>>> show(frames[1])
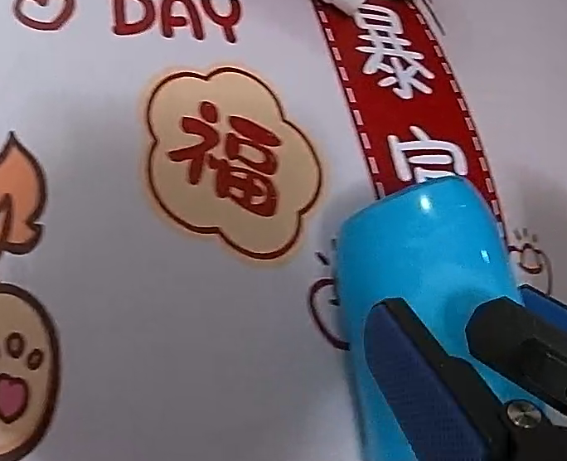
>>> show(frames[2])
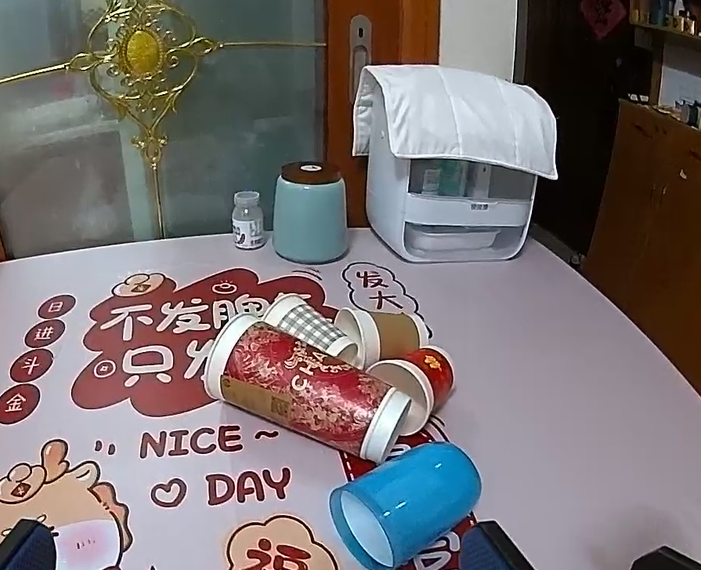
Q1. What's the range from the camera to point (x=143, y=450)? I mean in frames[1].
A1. 16.6 centimetres

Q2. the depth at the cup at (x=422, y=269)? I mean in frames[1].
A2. 17.2 centimetres

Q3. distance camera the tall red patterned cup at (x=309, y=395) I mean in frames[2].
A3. 38.4 centimetres

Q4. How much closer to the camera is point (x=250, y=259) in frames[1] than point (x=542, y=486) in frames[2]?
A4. 18.8 centimetres

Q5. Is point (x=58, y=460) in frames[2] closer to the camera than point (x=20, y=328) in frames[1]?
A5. no

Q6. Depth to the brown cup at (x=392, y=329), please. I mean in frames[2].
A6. 48.7 centimetres

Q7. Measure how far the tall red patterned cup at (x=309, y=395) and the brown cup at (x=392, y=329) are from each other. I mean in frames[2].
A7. 13.5 centimetres

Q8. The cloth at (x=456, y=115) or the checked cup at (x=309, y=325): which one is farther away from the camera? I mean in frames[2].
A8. the cloth

